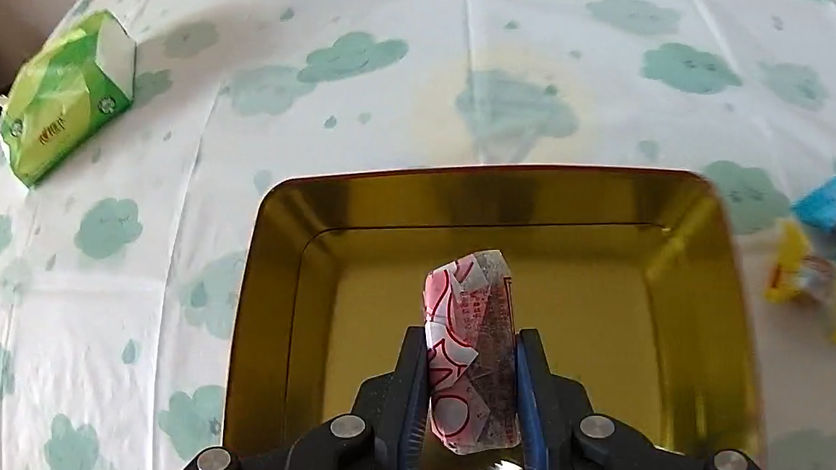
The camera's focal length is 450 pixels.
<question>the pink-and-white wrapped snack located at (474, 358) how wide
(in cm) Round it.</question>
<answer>About 2 cm.</answer>
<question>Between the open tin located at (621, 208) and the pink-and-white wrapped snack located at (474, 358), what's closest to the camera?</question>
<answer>It looks like the pink-and-white wrapped snack is nearer.</answer>
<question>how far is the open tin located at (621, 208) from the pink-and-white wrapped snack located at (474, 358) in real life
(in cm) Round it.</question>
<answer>It comes to 11 cm.</answer>
